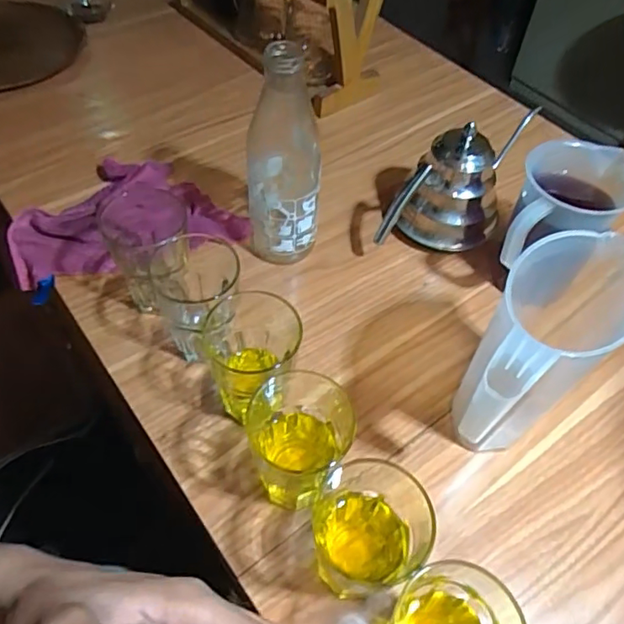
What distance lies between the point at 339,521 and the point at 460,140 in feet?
1.514

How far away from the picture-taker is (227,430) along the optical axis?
575 mm

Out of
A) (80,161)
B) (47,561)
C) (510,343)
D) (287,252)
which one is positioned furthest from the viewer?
(80,161)

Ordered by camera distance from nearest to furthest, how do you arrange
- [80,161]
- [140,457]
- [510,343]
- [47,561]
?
1. [47,561]
2. [510,343]
3. [80,161]
4. [140,457]

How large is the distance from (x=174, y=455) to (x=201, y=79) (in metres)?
0.687

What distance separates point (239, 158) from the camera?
856mm

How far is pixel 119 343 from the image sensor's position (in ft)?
2.063

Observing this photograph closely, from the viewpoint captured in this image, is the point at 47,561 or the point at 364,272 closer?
the point at 47,561

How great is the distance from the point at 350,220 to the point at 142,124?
0.376 metres

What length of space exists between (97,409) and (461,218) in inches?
47.13

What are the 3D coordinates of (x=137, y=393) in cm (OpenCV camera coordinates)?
(-18.6, 8.6, 59.4)

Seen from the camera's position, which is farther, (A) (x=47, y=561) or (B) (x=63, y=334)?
(B) (x=63, y=334)

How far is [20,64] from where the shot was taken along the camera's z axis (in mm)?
966

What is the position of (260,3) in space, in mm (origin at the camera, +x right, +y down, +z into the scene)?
(-92, -547, 971)

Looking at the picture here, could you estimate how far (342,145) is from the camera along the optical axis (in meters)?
0.876

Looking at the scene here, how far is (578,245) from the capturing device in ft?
1.581

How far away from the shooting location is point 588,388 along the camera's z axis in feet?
2.052

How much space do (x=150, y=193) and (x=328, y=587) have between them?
0.524m

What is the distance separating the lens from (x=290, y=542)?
1.680ft

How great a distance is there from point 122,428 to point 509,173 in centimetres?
122.2

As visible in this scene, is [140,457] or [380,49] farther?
[140,457]

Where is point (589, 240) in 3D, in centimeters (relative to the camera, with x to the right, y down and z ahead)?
(23.8, -6.2, 47.4)

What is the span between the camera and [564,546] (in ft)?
1.716
